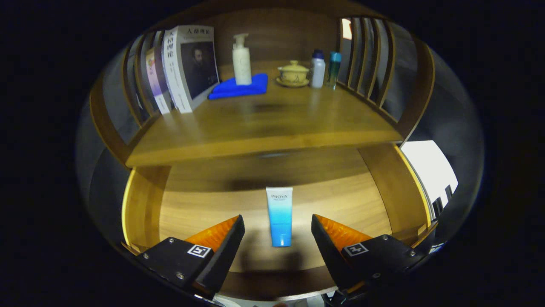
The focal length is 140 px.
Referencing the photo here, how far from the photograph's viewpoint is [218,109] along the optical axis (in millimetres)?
240

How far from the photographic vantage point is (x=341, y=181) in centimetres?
25.9

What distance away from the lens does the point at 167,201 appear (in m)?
0.224

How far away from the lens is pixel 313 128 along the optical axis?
0.196 metres

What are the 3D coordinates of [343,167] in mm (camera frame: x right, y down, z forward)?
(148, 22, 280)

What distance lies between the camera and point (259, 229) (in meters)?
0.202

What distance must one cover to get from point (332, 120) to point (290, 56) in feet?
1.016

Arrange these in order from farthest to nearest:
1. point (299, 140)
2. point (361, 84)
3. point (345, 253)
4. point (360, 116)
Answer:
point (361, 84), point (360, 116), point (299, 140), point (345, 253)

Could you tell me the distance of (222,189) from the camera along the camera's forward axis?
0.810 feet

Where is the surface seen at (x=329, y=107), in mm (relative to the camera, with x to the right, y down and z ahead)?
(105, -118, 246)

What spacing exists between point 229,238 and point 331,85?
0.438 meters

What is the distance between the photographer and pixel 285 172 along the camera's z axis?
27.3cm

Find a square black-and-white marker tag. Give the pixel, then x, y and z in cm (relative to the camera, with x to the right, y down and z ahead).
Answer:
[199, 250], at (-4.9, 6.7, 5.9)

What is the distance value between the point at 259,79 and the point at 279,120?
0.667 feet

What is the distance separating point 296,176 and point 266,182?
2.32 inches

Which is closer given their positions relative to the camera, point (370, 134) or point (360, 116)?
point (370, 134)

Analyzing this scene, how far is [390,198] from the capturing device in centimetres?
20.0

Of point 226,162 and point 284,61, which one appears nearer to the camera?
point 226,162
